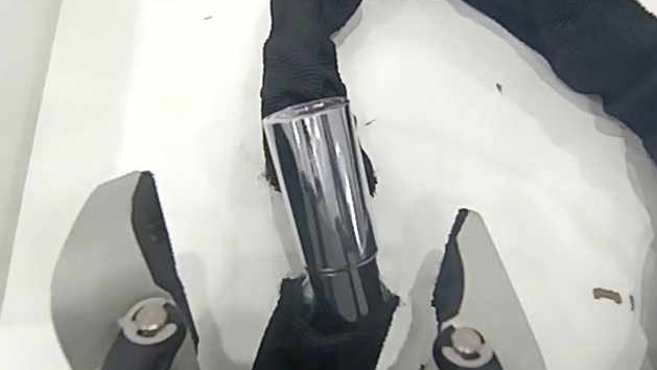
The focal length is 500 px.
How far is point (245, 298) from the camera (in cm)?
14.5
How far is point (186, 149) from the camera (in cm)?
16.6
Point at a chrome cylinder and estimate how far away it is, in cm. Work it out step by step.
Position in the image: (312, 141)
Edges: (304, 104), (355, 321)
Apparent size = √((355 − 304)² + (321 − 104)²) = 223 px
Actual size ≈ 5.0 cm
Distance = focal length × actual size ÷ apparent size = 500 × 5.0 ÷ 223 = 11.2 cm
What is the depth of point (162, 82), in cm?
17.7
